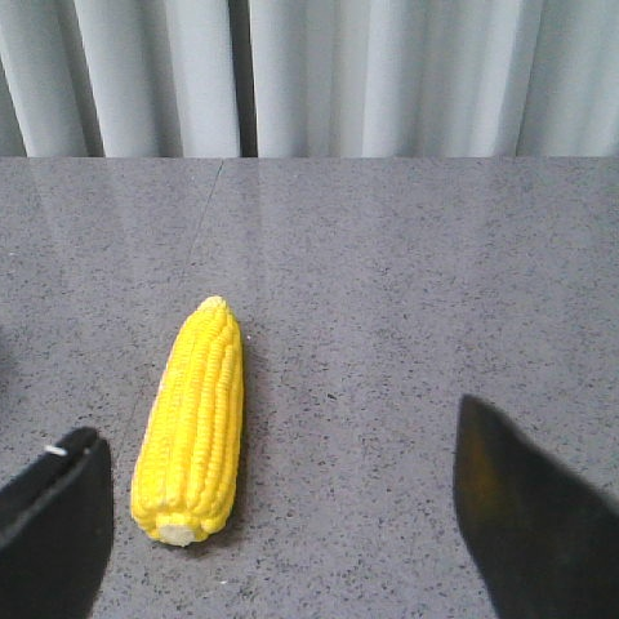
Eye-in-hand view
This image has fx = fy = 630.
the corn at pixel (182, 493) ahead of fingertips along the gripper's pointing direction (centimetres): 14.7
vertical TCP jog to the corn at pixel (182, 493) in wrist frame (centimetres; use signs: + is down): +12.0
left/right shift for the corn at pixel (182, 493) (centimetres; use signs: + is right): -4.7
